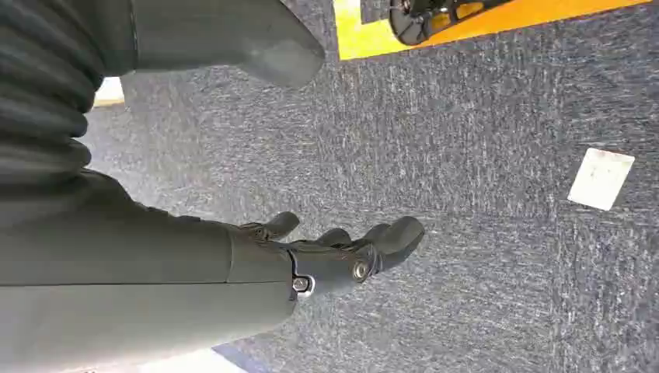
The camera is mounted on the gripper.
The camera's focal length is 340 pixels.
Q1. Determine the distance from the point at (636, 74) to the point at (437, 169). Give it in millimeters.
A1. About 306 mm.

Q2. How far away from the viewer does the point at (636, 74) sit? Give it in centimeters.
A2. Roughly 44.3 cm.

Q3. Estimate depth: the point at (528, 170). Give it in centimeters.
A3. I'd estimate 54.9 cm.

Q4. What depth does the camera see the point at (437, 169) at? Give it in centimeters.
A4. That's 64.4 cm.

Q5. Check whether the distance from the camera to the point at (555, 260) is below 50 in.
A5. yes

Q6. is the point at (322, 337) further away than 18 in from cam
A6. yes

